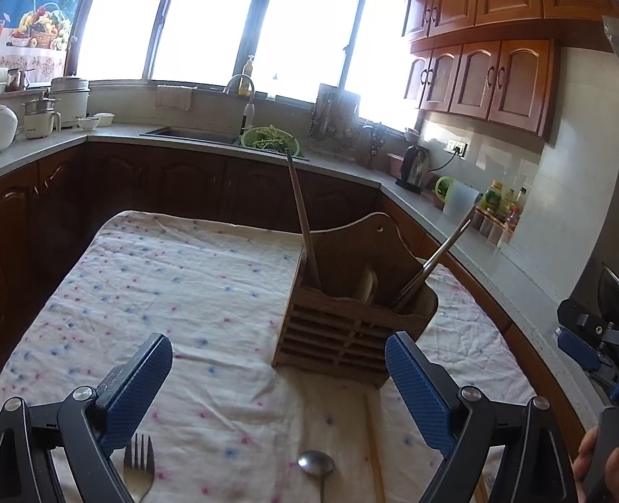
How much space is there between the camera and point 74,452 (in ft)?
0.113

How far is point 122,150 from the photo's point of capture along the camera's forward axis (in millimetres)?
1026

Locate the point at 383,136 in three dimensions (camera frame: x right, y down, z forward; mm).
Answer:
(448, -670, 1544)

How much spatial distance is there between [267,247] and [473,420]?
0.490 metres

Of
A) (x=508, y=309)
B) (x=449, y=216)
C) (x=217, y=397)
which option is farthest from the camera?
(x=449, y=216)

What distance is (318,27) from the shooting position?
150.2cm

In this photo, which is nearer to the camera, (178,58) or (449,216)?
(449,216)

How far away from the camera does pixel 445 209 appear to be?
3.516 ft

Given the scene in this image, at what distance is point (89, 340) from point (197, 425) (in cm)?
16.2

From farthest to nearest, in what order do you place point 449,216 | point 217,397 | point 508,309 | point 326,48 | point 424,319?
point 326,48
point 449,216
point 508,309
point 424,319
point 217,397

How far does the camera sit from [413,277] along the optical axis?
1.036 feet

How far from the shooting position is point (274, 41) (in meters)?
1.508

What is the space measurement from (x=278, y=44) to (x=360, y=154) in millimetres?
931

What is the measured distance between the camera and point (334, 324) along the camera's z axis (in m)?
0.277

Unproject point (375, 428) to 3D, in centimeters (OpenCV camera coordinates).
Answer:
(7.8, 19.2, 26.5)

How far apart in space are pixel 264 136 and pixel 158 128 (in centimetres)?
59.0

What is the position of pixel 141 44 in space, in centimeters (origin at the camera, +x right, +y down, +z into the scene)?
(-109.2, -145.5, 131.0)

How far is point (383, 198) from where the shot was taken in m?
1.259

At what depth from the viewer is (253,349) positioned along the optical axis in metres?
0.323

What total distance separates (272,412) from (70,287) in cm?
31.9

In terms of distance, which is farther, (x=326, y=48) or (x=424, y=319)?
(x=326, y=48)

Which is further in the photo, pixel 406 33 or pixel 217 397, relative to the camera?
pixel 406 33

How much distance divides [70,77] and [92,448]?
72.13 inches
